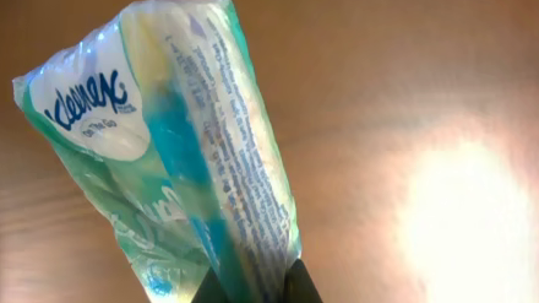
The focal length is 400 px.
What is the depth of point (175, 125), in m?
0.064
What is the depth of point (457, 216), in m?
0.312
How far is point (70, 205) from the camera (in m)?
0.310
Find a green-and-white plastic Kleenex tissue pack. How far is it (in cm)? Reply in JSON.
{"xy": [101, 91], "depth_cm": 7.6}
